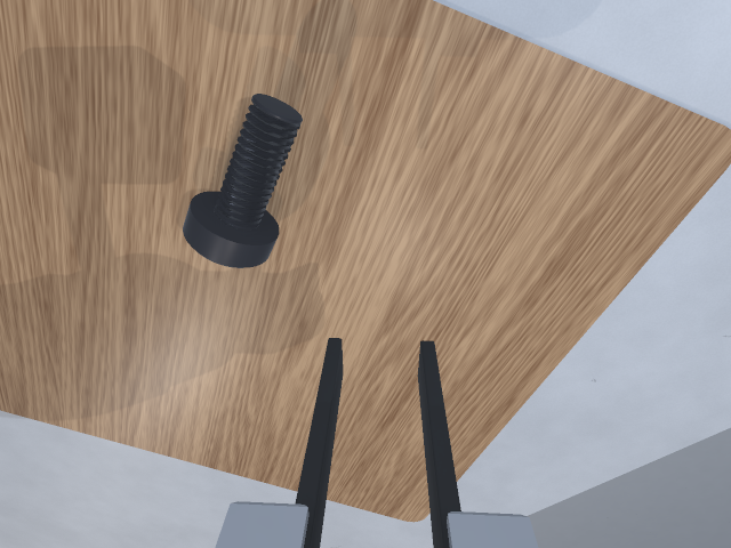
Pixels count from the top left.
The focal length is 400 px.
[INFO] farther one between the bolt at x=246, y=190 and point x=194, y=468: point x=194, y=468
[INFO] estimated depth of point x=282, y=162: 6.2 in
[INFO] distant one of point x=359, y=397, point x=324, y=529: point x=324, y=529
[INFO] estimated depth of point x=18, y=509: 14.6 in
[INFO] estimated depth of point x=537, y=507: 11.9 in
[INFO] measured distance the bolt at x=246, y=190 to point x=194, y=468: 10.1 in
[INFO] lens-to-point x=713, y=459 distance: 63.0 in
